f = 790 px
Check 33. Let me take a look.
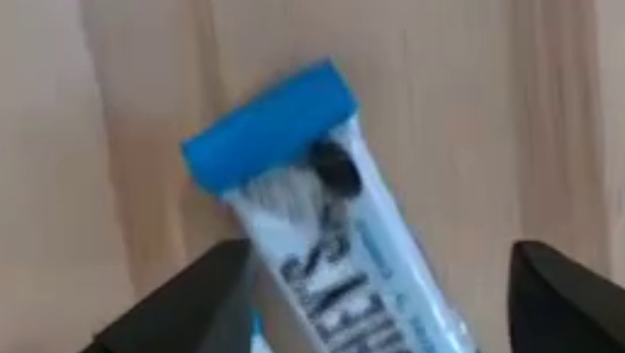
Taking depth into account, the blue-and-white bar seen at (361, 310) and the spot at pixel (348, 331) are 0.5 centimetres apart.
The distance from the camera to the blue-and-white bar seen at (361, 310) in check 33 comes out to 15.3 centimetres.
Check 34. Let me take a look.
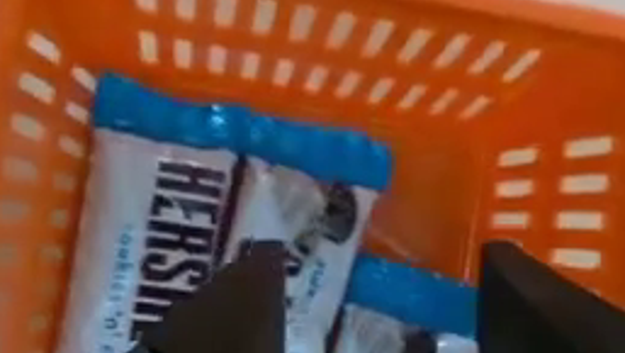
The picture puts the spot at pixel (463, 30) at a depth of 13.7 centimetres.
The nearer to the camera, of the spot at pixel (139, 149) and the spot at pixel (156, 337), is the spot at pixel (156, 337).
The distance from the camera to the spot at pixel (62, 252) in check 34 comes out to 15.9 centimetres.
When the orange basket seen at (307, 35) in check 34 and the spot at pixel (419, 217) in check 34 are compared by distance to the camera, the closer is the orange basket seen at (307, 35) in check 34.
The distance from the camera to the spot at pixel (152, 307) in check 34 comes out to 15.9 centimetres.
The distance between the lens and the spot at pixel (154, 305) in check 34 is 16.0 centimetres.
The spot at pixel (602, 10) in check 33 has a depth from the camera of 15.7 centimetres.
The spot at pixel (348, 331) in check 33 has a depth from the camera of 15.4 centimetres.
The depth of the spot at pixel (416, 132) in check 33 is 15.8 centimetres.
